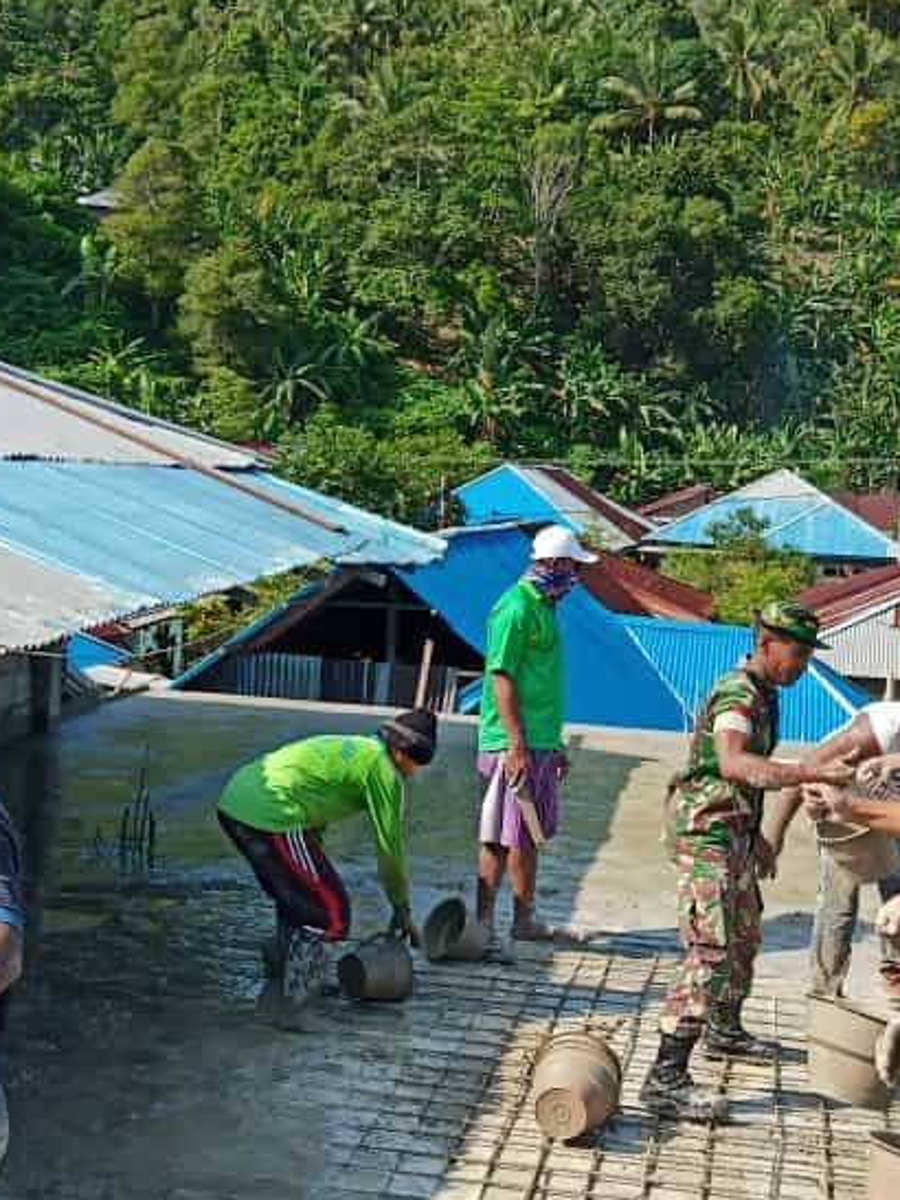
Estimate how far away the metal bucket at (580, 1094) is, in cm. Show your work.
Edges: (575, 1030), (575, 1144)
Physical size ≈ 35.4 cm
Size in the image = 1144 - 1030 = 114 px
Focal length ≈ 1710 px
Distance from the camera = focal length * physical size / size in the image = 1710 * 35.4 / 114 = 531.0 cm
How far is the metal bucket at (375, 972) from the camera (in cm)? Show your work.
Edges: (334, 968), (415, 968)
Physical size ≈ 30.6 cm
Size in the image = 415 - 334 = 81 px
Distance from the camera = focal length * physical size / size in the image = 1710 * 30.6 / 81 = 646.0 cm
